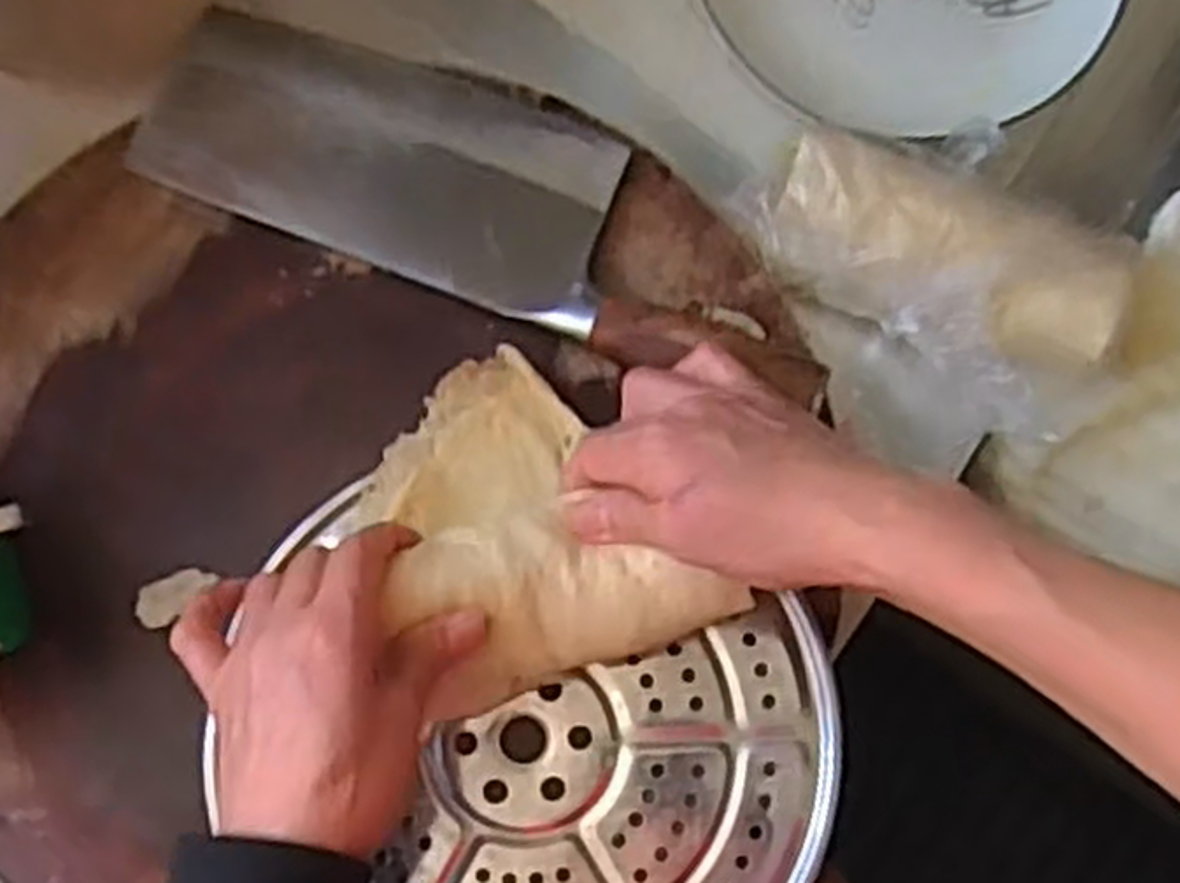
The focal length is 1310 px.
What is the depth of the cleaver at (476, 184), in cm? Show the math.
Edge pixels: (140, 118), (825, 380)
Physical span ~ 30.5 cm
Span in the image = sqrt((825 - 140)**2 + (380 - 118)**2) = 733 px
Distance = focal length * physical span / span in the image = 1310 * 30.5 / 733 = 54.5 cm
